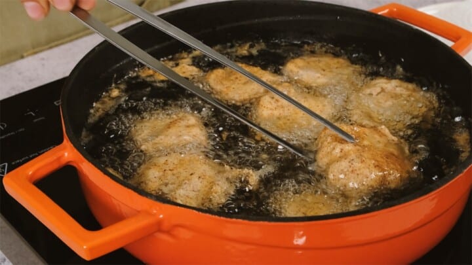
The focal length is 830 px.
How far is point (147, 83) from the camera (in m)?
0.717
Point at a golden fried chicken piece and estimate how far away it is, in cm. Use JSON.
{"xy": [191, 179], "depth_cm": 59.7}
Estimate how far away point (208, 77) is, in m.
0.718
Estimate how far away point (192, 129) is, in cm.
64.4
